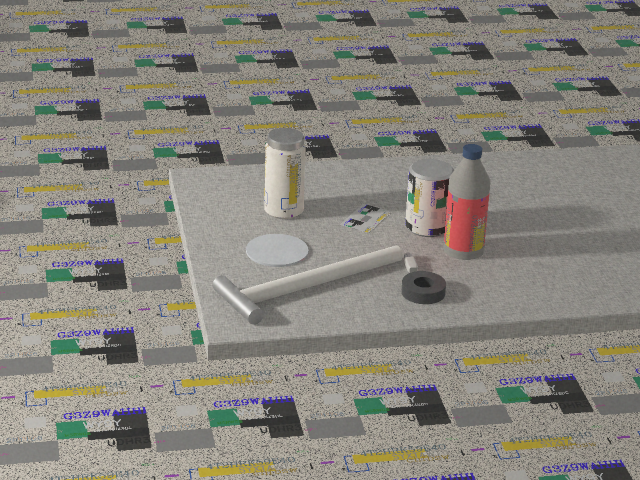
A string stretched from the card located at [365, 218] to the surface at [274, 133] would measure 0.7 ft.
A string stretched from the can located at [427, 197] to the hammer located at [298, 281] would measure 0.9 ft.
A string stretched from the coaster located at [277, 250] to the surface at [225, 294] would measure 0.6 ft.
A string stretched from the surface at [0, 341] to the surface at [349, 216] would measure 4.5 ft.
